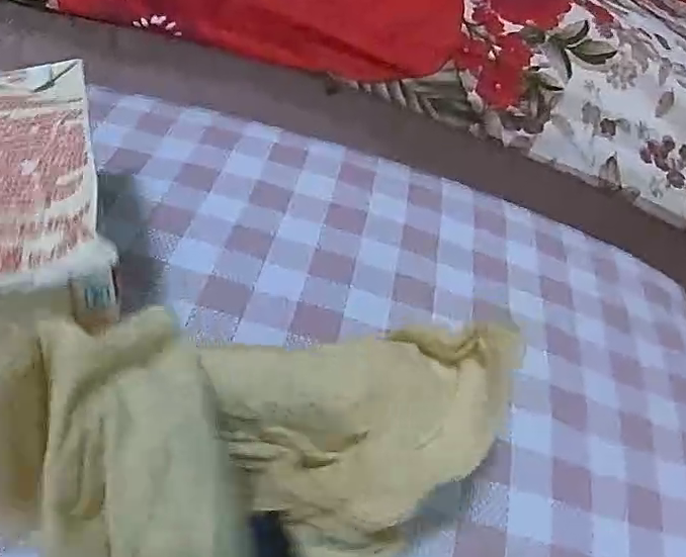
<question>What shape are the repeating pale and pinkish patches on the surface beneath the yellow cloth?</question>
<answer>Roughly square</answer>
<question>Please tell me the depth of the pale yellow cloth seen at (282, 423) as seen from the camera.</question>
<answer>12.1cm from the camera.</answer>
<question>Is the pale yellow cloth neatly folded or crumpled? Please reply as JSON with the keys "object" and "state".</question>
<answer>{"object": "pale yellow cloth", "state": "crumpled"}</answer>
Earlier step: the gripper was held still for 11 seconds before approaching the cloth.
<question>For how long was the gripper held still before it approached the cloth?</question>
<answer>11 seconds</answer>
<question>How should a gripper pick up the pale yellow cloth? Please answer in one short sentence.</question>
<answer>Pinch a raised edge of the fabric and lift it slowly, without catching the covering beneath.</answer>
